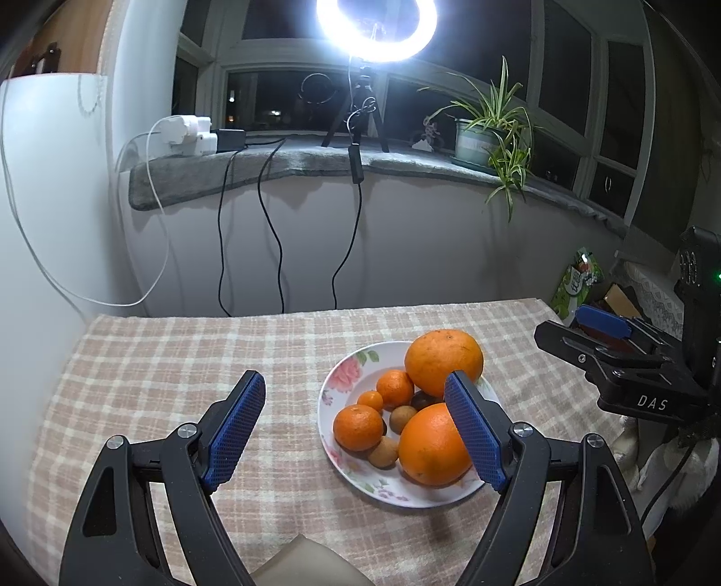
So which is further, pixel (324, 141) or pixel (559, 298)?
pixel (559, 298)

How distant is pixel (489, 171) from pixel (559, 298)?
approx. 538mm

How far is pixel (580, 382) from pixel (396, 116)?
approx. 1190mm

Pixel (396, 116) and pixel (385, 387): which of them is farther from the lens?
pixel (396, 116)

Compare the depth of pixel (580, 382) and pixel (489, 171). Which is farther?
pixel (489, 171)

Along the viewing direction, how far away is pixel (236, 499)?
approx. 169mm

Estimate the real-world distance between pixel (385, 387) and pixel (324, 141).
approx. 476mm

